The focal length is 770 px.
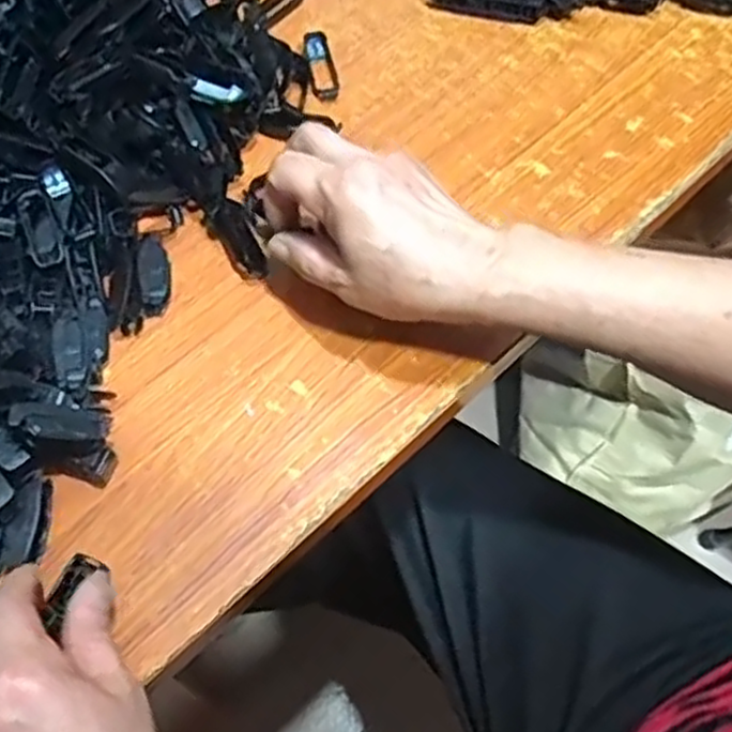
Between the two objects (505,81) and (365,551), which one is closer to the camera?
(505,81)

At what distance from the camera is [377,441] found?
1.342ft

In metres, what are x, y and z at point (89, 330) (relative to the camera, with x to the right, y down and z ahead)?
(-0.152, -0.020, 0.409)

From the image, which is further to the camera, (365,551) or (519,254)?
(365,551)

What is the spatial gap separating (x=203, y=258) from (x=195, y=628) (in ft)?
0.711

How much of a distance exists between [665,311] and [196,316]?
247 mm

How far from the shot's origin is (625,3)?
55.9cm

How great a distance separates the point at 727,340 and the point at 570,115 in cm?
23.2

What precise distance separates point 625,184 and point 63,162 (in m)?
0.338

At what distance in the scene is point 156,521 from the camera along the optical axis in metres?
0.383

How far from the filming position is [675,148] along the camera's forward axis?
0.505 m

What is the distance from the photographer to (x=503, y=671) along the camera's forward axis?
18.88 inches

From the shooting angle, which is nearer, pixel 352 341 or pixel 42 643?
pixel 42 643

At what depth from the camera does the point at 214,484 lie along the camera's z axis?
15.48 inches

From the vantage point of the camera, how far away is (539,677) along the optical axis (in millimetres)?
468

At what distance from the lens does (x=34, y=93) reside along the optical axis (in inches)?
17.50

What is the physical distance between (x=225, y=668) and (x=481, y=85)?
66.9 cm

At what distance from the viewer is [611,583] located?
1.567ft

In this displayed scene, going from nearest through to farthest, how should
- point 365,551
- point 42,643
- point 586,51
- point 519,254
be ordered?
point 42,643
point 519,254
point 586,51
point 365,551

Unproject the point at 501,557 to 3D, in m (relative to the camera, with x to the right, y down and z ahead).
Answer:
(0.087, 0.124, 0.507)

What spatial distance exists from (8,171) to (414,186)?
242 millimetres

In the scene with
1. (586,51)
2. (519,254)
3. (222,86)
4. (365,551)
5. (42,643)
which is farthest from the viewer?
(365,551)

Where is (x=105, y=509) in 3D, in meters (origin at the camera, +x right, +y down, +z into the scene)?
(-0.135, 0.074, 0.386)
